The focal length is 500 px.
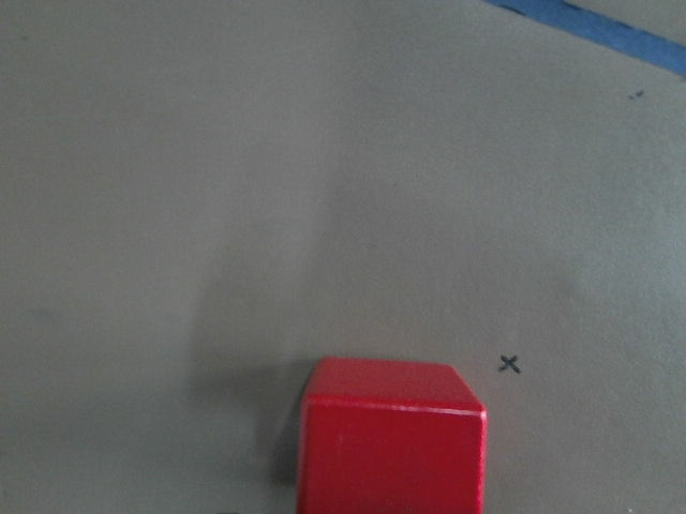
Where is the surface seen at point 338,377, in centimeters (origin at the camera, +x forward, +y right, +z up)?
(15.2, -0.2, -3.8)

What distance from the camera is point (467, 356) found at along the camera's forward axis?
0.603 ft

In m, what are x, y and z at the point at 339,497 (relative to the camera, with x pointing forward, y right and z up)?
(0.132, -0.001, -0.064)

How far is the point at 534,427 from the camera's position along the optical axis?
0.184 metres

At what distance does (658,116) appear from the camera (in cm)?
18.0

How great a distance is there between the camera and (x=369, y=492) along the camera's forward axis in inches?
5.17

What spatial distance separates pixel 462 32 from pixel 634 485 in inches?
7.05

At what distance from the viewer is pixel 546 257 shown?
18.2 cm

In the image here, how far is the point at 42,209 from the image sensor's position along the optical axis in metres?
0.190

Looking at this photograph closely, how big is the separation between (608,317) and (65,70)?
22.4 centimetres

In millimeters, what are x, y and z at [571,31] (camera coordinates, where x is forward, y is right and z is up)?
(180, 83, 82)

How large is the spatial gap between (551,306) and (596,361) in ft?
0.085

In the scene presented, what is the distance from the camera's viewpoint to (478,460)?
130 mm

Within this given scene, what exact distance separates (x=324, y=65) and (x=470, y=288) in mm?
99

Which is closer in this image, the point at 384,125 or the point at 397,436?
the point at 397,436

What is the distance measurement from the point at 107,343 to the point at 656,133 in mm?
219

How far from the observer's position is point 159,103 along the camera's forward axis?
0.187m

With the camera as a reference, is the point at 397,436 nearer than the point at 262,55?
Yes

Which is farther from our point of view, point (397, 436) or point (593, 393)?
point (593, 393)

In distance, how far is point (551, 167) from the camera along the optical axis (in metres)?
0.182

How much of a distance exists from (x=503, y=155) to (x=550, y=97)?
27 mm
